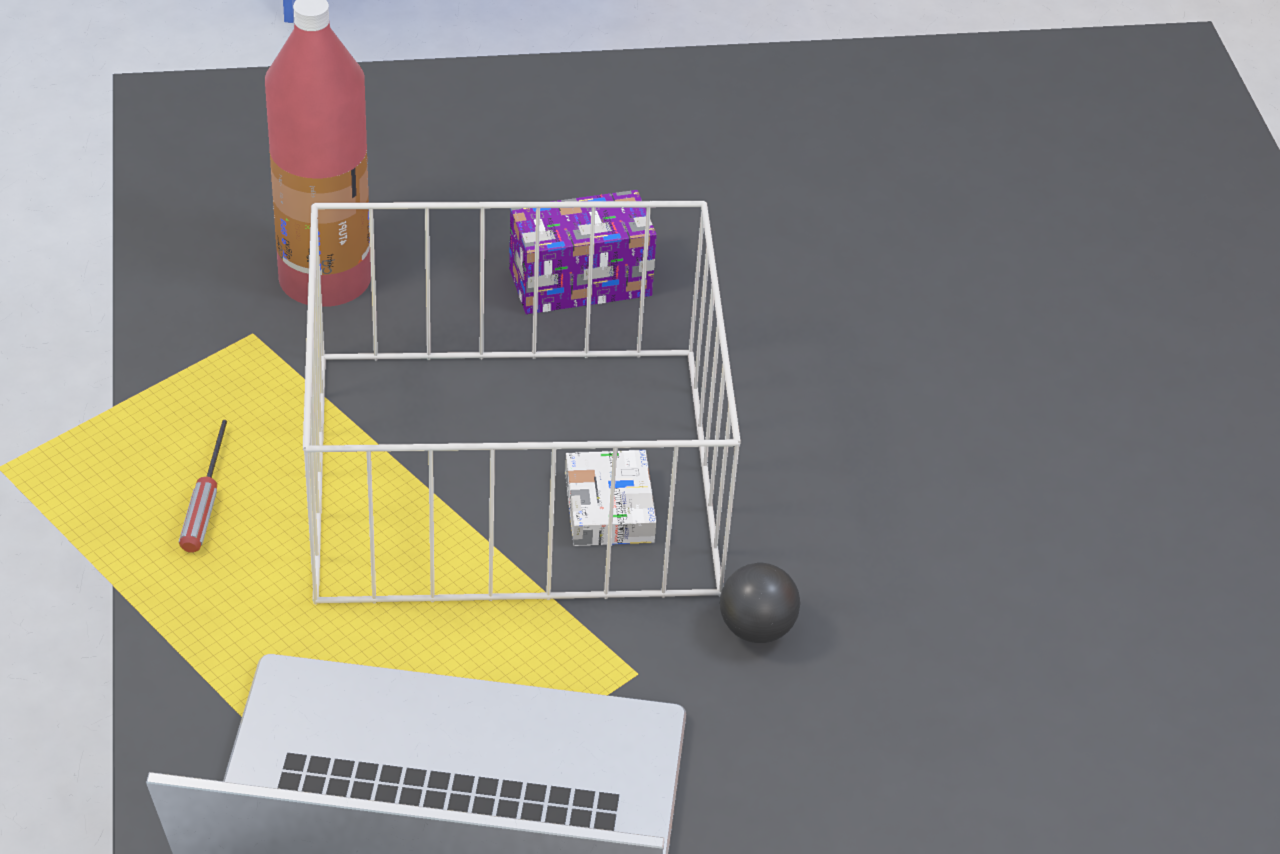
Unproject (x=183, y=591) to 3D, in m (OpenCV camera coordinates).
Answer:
(-0.382, 0.138, 2.050)

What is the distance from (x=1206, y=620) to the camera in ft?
6.847

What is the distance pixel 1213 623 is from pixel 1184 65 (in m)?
0.805

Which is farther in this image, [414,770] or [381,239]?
[381,239]

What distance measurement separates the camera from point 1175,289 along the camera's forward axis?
2391 millimetres

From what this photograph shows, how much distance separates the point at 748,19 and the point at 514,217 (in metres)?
1.584

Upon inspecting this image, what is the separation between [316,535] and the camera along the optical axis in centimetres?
206.0

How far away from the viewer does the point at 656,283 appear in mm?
2358

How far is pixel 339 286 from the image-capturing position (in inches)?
90.44

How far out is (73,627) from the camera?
2.861 meters

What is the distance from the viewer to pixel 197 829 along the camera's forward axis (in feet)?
5.595

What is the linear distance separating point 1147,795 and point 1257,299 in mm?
635

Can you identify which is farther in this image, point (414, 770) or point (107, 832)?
point (107, 832)

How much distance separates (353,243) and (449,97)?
0.332m

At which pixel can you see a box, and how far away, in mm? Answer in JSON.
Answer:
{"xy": [573, 253], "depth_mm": 2278}

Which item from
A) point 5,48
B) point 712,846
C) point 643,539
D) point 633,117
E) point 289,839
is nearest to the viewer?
point 289,839

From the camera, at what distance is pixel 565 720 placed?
1959 mm

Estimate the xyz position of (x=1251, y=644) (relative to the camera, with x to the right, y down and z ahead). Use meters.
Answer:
(0.517, 0.184, 2.070)
